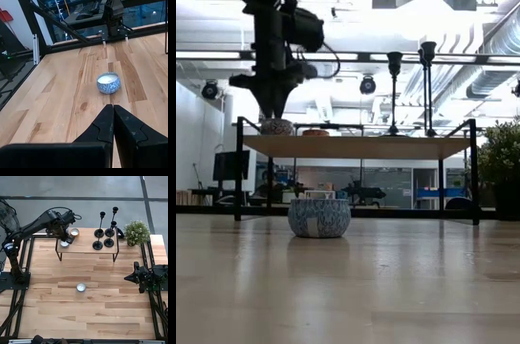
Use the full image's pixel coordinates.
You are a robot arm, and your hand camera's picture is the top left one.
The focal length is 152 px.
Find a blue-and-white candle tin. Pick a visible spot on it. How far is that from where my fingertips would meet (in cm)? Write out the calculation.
Where the fingertips would meet: pixel (115, 110), depth ≈ 10.9 cm
Blue-and-white candle tin: pixel (108, 83), depth ≈ 38.1 cm
Ahead = object depth - fingertip depth = 38.1 - 10.9 = 27.2 cm
Right of the fingertips ≈ 0.7 cm
Down from the fingertips ≈ -2.0 cm
Straight-line distance = √(ahead² + right² + down²) = √(27.2² + 0.7² + (-2.0)²) = 27.3 cm
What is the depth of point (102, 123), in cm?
7.4
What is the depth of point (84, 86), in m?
0.452
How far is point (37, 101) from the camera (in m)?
0.436
